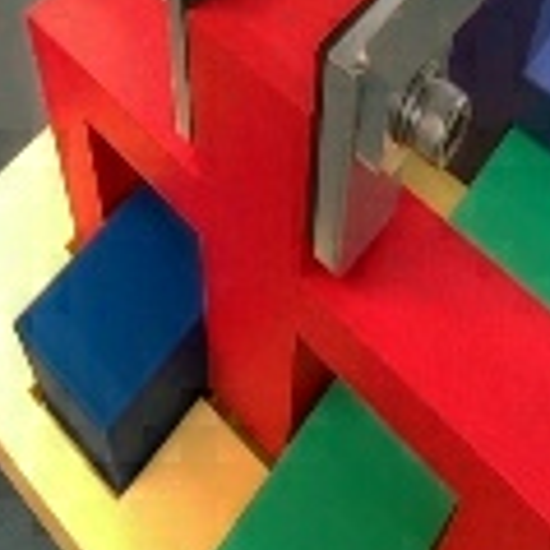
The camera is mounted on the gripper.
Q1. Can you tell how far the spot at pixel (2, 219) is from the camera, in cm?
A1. ~23.8cm

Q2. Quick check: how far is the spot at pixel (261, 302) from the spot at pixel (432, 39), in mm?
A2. ~68mm

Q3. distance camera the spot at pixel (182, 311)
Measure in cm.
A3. ~19.1cm

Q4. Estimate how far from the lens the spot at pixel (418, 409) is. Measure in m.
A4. ~0.136m

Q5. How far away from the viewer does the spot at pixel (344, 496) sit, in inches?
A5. ~6.7in

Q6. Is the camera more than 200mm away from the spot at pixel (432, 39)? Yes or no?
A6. no

